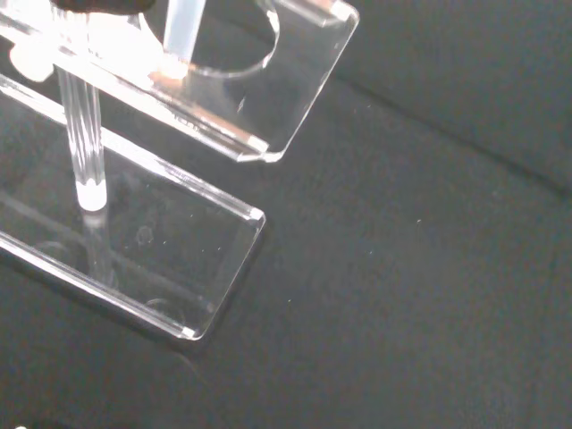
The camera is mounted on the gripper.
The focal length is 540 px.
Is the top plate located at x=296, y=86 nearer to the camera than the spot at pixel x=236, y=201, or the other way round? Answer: In the depth comparison of the spot at pixel x=236, y=201 and the top plate located at x=296, y=86, the closer one is the top plate located at x=296, y=86.
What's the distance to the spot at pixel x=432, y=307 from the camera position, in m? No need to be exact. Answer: The spot at pixel x=432, y=307 lies at roughly 0.37 m from the camera.
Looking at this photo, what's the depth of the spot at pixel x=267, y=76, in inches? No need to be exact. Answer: The spot at pixel x=267, y=76 has a depth from the camera of 7 in.
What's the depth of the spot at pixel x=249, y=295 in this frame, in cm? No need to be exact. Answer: The camera is separated from the spot at pixel x=249, y=295 by 34 cm.
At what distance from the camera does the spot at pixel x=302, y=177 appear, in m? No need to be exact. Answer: In this image, the depth of the spot at pixel x=302, y=177 is roughly 0.39 m.
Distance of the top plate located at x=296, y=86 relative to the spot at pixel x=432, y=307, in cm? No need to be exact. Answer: The distance separating the spot at pixel x=432, y=307 and the top plate located at x=296, y=86 is roughly 24 cm.
